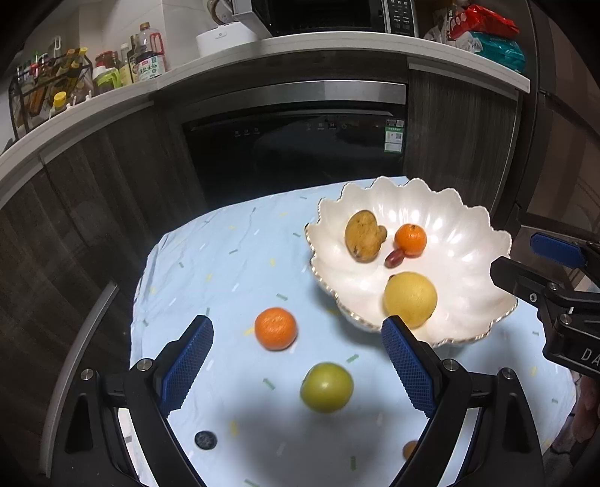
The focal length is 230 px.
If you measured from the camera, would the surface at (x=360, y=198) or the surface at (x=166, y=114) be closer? surface at (x=360, y=198)
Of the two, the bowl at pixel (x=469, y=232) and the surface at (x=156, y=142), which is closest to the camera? bowl at pixel (x=469, y=232)
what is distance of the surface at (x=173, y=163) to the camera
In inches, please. 22.7
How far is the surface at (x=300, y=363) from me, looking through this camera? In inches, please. 8.7
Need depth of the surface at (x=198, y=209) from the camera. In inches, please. 28.2
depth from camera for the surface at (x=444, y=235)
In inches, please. 12.2
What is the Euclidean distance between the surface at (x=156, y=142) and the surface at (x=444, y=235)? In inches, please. 27.7
